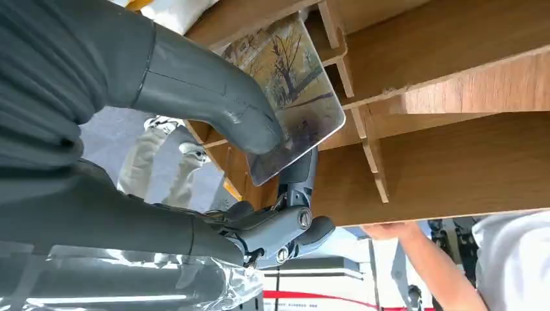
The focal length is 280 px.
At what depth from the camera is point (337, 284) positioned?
16.648ft

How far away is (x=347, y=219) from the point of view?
21.9cm

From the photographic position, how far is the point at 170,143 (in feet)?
6.085

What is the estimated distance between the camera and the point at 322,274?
205.15 inches

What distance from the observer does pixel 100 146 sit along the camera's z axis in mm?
1914

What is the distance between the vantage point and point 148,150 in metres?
1.540
